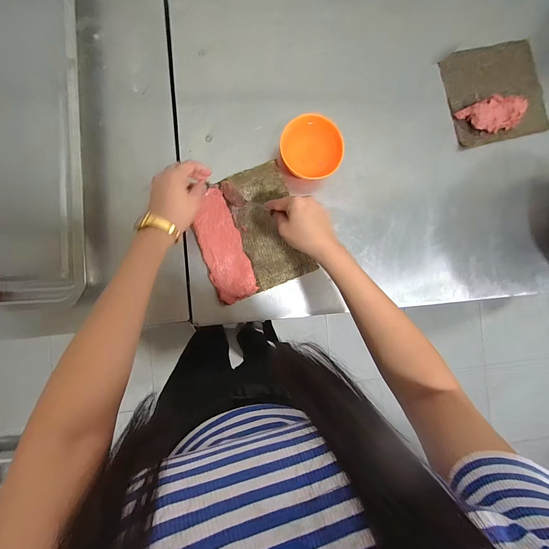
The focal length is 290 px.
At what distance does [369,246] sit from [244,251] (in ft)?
0.747

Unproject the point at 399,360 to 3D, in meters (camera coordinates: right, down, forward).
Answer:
(0.142, 0.098, 0.336)

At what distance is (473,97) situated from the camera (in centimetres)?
55.5

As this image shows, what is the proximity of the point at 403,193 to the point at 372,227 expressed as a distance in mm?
89

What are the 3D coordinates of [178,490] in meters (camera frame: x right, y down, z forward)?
(-0.059, 0.132, 0.174)

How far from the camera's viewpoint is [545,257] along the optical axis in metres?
0.589

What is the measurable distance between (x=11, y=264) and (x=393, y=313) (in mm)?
612

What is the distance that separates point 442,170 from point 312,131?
264mm

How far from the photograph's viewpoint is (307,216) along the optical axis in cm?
38.2

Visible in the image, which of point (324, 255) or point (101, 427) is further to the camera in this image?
point (324, 255)

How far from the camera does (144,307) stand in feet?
1.013

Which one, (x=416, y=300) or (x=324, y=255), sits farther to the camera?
(x=416, y=300)

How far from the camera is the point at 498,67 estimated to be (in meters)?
0.556

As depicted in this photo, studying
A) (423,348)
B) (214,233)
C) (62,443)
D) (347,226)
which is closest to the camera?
(62,443)

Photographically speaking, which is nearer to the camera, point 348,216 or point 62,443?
point 62,443

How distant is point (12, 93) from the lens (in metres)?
0.493

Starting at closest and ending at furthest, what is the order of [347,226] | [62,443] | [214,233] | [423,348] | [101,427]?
[62,443] → [101,427] → [423,348] → [214,233] → [347,226]

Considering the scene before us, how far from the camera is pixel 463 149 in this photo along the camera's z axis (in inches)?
22.24

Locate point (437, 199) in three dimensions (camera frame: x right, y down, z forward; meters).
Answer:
(0.303, -0.142, 0.552)

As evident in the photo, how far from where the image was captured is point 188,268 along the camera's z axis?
0.471 m

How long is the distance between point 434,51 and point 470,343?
4.434 ft

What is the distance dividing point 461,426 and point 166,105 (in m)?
0.589

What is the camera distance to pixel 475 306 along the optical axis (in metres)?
1.437
